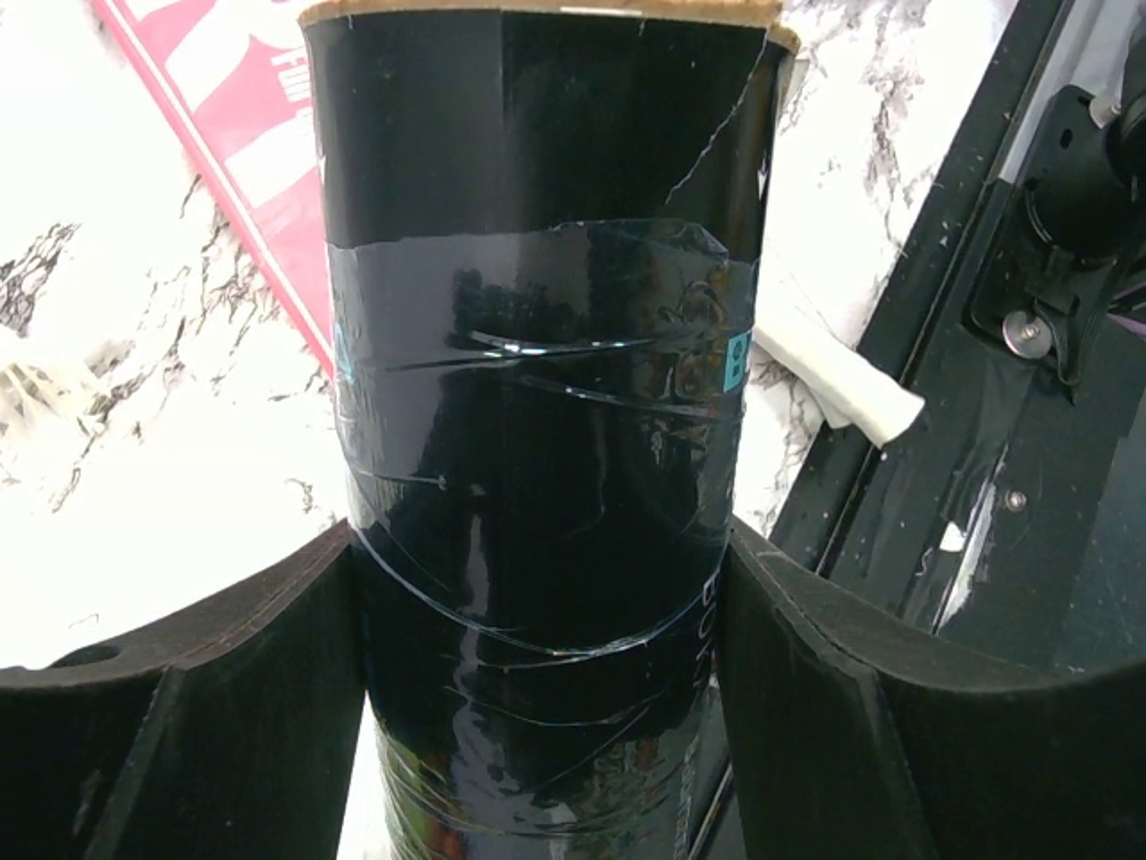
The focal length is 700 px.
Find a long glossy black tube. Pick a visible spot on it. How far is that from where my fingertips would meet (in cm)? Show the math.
Where the fingertips would meet: at (547, 527), depth ≈ 14.9 cm
Long glossy black tube: at (547, 196), depth ≈ 7.8 cm
Ahead = object depth - fingertip depth = 7.8 - 14.9 = -7.1 cm
Right of the fingertips ≈ 0.3 cm
Down from the fingertips ≈ -4.6 cm
Distance = √(ahead² + right² + down²) = √((-7.1)² + 0.3² + (-4.6)²) = 8.5 cm
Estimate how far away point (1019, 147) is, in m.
0.445
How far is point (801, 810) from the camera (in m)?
0.091
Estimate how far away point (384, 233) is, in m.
0.085
